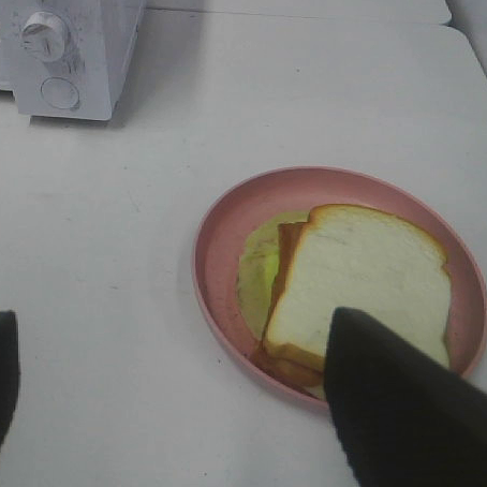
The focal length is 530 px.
- how far in front of the tool tip is the pink plate at (248, 205), along the approach
- The fingertips would draw even with the pink plate at (248, 205) after a forward move of 31.8 centimeters.
- Along the approach axis only, how far from the fingertips to the microwave at (49, 37)?
- The approach-axis offset between the TCP and the microwave at (49, 37) is 35.8 centimeters.
- Can you tell how far the round button at (59, 92) is from the camera?
- Seen from the camera, the round button at (59, 92) lies at a depth of 49.9 centimeters.
- Which way is the round button at (59, 92) from the gripper, left or right?
- The round button at (59, 92) is positioned to the gripper's left.
- Work out how far left or right the microwave at (49, 37) is from the claw.
- To line the gripper up with the microwave at (49, 37), it needs to move 9.2 centimeters left.
